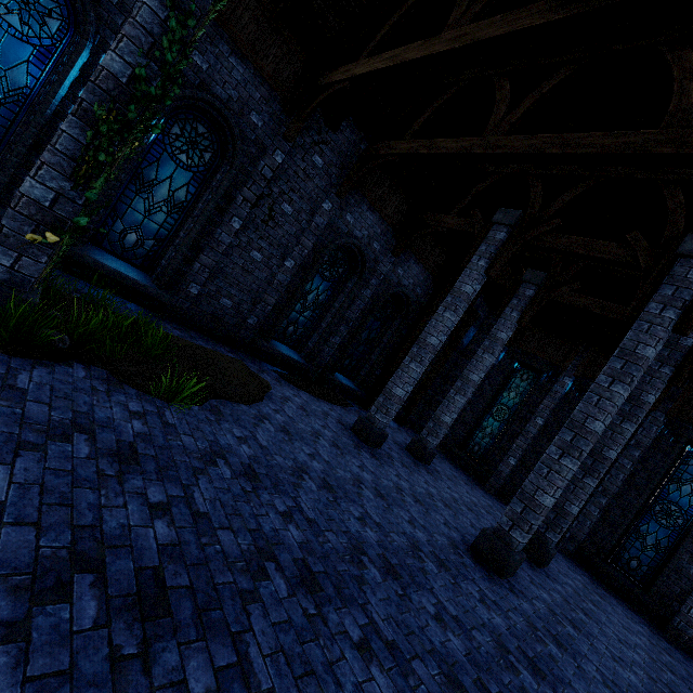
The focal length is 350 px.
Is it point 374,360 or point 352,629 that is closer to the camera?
point 352,629

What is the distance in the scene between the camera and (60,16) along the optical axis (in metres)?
6.03

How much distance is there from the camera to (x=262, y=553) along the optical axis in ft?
10.7

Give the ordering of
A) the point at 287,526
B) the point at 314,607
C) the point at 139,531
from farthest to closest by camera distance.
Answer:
1. the point at 287,526
2. the point at 314,607
3. the point at 139,531

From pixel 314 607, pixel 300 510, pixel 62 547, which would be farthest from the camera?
pixel 300 510

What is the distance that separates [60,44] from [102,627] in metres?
8.92

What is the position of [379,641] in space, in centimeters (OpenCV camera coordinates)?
(30, 267, 313)

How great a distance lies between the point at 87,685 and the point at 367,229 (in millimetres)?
10932

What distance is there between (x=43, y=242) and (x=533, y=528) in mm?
8572

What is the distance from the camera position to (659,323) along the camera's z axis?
6.31 meters

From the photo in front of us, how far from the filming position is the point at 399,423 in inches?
631

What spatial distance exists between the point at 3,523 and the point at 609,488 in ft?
49.6

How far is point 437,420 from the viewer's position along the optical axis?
11406 mm

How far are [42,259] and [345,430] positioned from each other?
7105mm

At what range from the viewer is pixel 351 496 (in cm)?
562

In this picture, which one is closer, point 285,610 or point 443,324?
point 285,610

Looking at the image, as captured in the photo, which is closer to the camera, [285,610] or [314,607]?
[285,610]

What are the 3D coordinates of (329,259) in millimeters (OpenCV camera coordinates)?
(-539, -2801, 11133)

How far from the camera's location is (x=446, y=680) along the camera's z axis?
3.19 meters

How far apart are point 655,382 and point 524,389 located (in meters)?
6.83

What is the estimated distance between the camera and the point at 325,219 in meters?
9.95

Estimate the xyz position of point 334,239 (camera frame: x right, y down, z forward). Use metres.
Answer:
(-0.37, -3.20, 10.41)

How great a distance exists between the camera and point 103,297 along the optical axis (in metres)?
5.90
